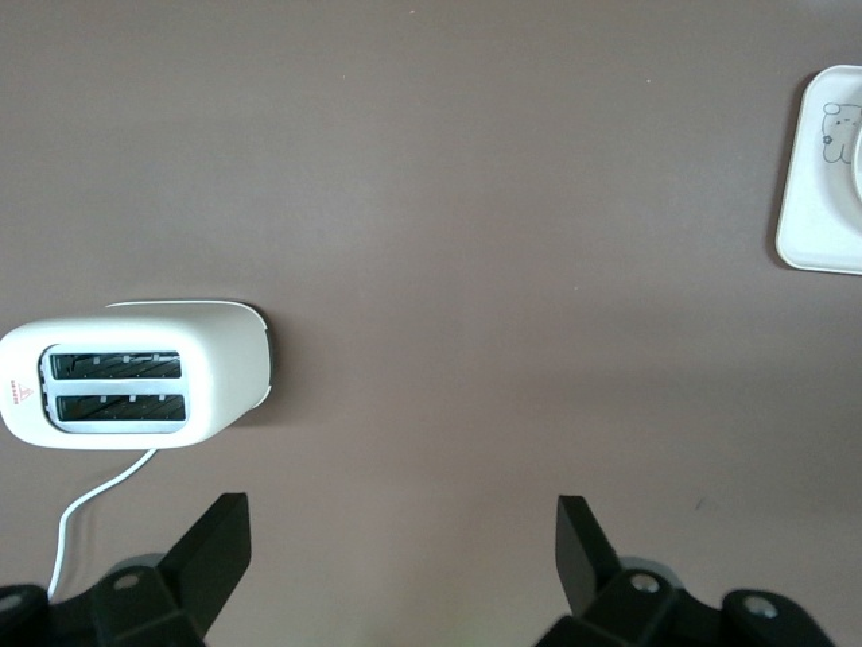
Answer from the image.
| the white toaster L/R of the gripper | Left. |
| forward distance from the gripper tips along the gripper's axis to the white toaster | 35 cm. |
